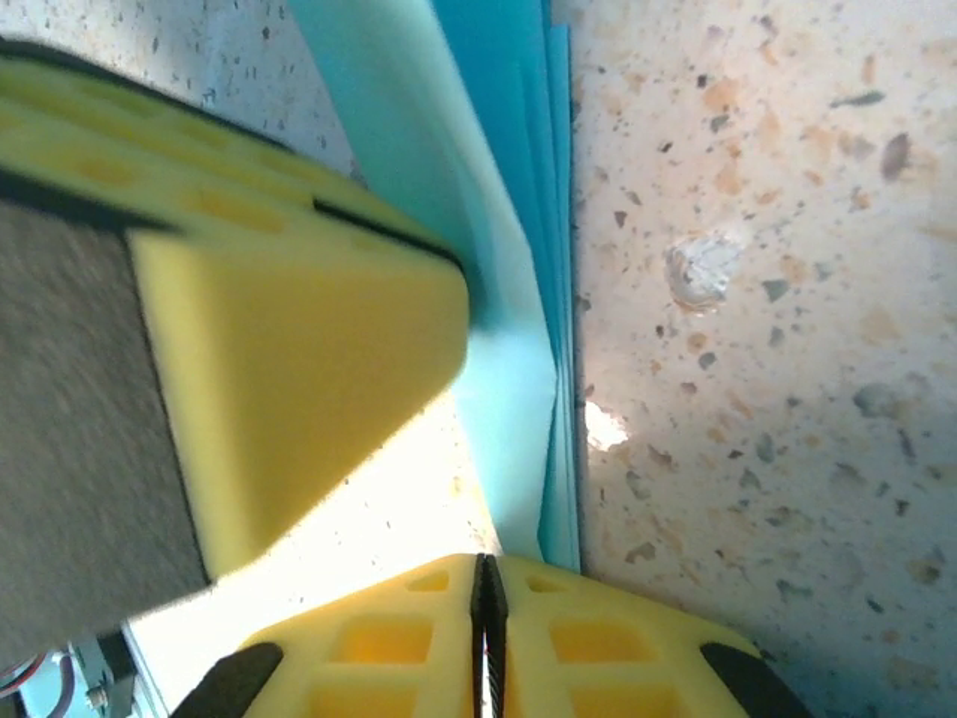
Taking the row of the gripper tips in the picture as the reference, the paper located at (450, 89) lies above it.
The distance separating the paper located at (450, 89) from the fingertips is 7 centimetres.
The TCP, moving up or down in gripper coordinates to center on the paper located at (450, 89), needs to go 7 centimetres up.
